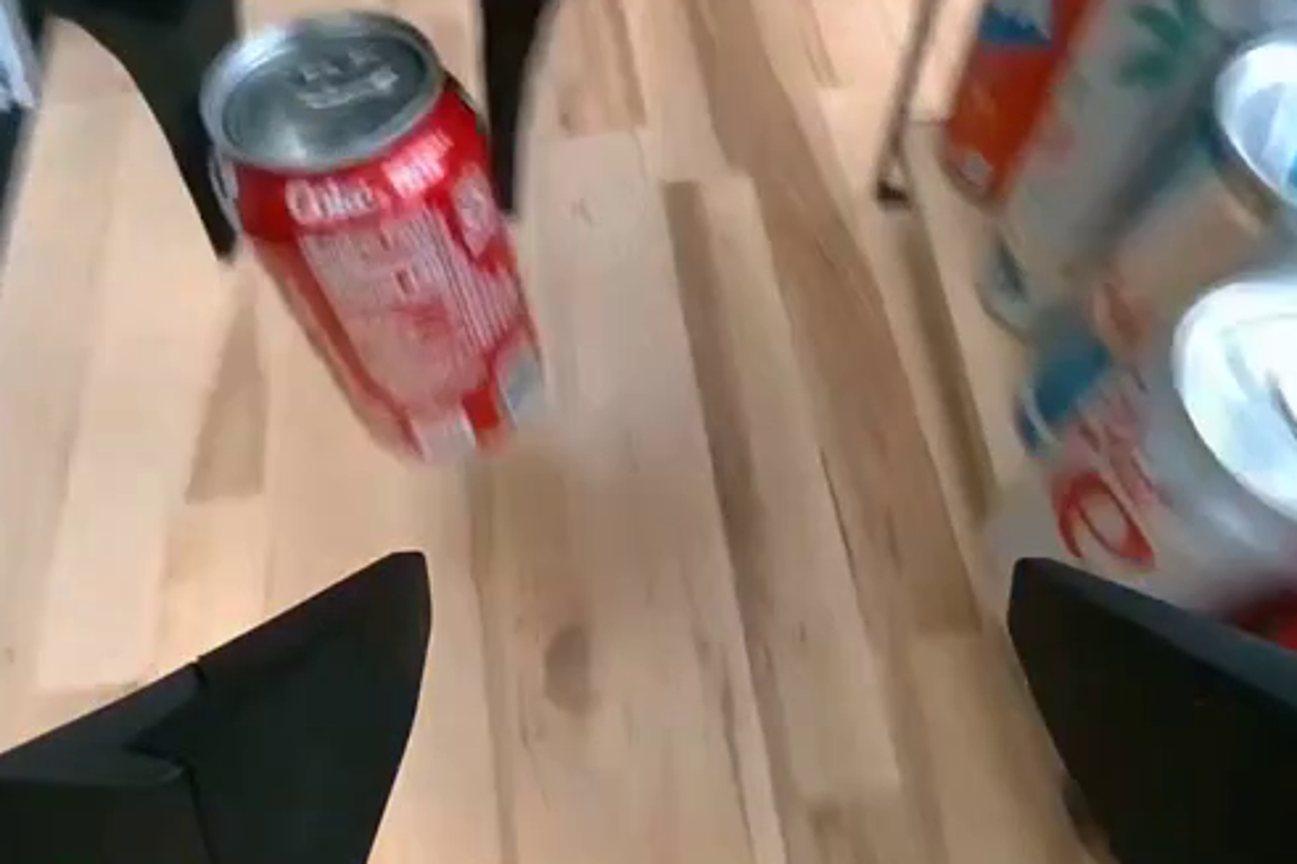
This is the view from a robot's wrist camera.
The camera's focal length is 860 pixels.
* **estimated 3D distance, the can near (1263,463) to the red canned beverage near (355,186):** 7.5 inches
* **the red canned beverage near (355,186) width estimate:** 2.2 inches
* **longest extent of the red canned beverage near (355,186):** 4.7 inches
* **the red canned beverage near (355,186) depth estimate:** 7.2 inches
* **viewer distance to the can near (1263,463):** 6.3 inches
